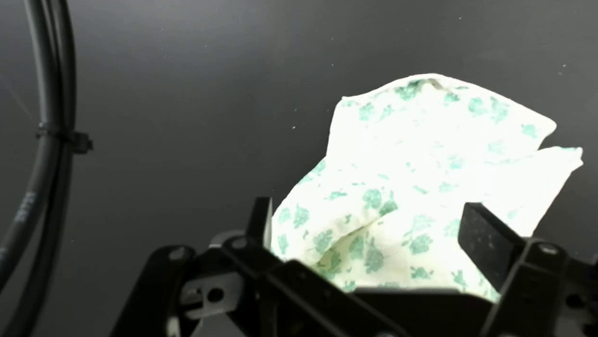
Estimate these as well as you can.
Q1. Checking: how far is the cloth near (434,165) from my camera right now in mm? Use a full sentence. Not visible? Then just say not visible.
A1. The cloth near (434,165) lies at roughly 233 mm from the camera.

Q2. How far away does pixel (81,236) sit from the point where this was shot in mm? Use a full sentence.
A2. From the lens, pixel (81,236) is about 327 mm away.

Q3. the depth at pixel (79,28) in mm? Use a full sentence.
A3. Pixel (79,28) sits 293 mm from the camera.

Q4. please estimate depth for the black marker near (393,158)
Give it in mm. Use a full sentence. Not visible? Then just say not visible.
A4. not visible

